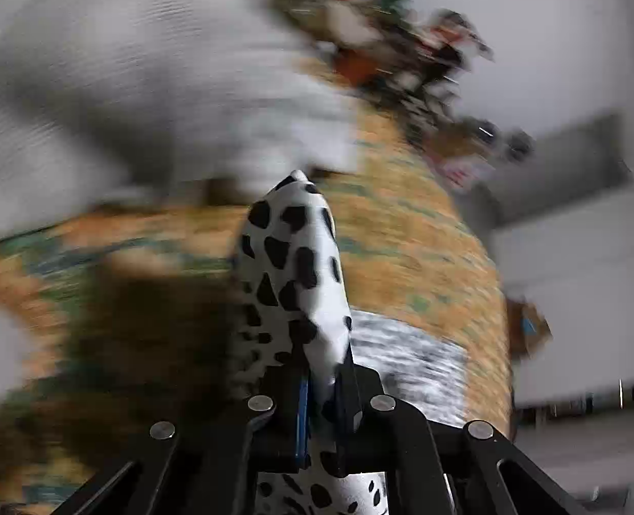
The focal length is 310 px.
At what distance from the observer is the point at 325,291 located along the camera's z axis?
10.0cm

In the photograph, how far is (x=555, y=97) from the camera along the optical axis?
2.04 metres

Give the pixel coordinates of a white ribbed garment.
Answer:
(120, 79)

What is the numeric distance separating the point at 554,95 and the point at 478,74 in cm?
86.9

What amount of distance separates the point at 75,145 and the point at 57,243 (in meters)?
0.06

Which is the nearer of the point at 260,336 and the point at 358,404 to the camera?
the point at 358,404

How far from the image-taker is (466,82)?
7.142 feet

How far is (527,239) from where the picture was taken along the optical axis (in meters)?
3.43

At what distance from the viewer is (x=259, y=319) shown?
11.9cm

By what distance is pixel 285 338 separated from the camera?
110 mm

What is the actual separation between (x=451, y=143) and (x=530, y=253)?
1.96 metres

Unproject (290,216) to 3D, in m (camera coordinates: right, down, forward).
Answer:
(-0.009, -0.014, 0.109)

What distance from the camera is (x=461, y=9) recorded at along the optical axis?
5.231 feet

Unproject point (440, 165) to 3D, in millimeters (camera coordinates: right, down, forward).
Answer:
(1149, -863, 2685)

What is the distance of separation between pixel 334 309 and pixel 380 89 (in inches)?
86.86

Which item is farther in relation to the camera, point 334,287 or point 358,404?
point 334,287

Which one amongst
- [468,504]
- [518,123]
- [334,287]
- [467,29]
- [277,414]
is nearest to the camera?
[468,504]

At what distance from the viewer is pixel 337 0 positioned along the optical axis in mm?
1497
